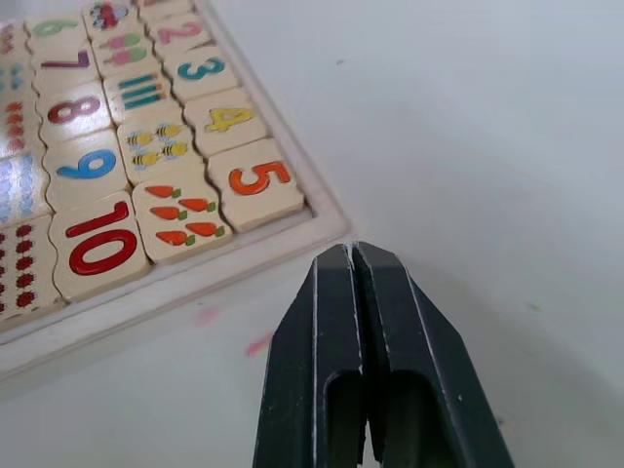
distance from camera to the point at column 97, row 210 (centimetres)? 13.3 centimetres
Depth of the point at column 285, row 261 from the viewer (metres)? 0.125 metres
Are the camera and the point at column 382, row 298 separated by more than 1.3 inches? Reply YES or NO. YES
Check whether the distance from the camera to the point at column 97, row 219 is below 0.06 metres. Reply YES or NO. NO
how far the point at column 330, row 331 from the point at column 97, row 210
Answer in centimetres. 10.7 centimetres
